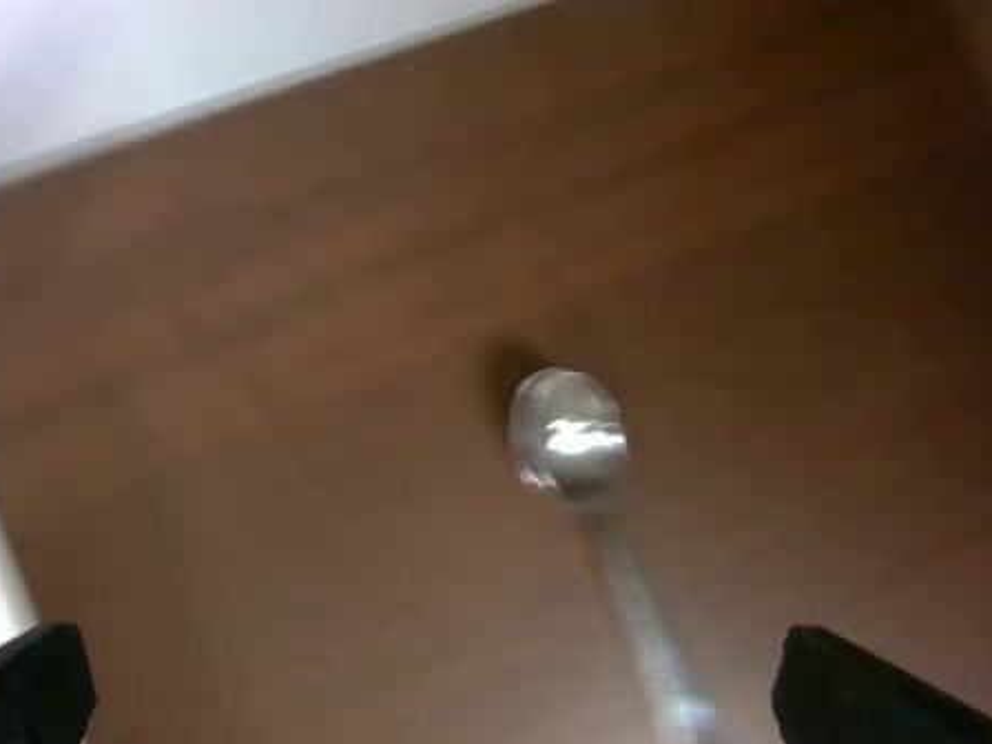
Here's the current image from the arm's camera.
Question: After going 500 mm forward, am I still short of the metal spoon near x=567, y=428?
Answer: nope

Question: What lateral correction lines the TCP up with the metal spoon (mm)? No need to be exact. Positive means left.
Answer: -61

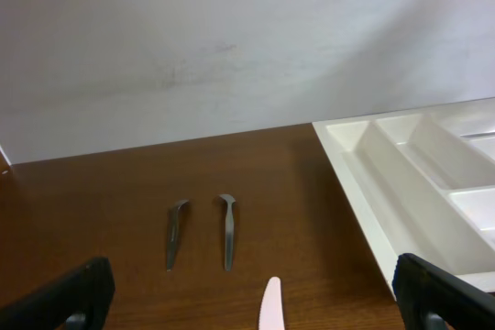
Question: After going 55 mm forward, am I still short of the white plastic knife?
Answer: yep

Question: What lateral correction lines the TCP up with the white container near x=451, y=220 (mm)? No need to be exact. Positive means left.
Answer: -190

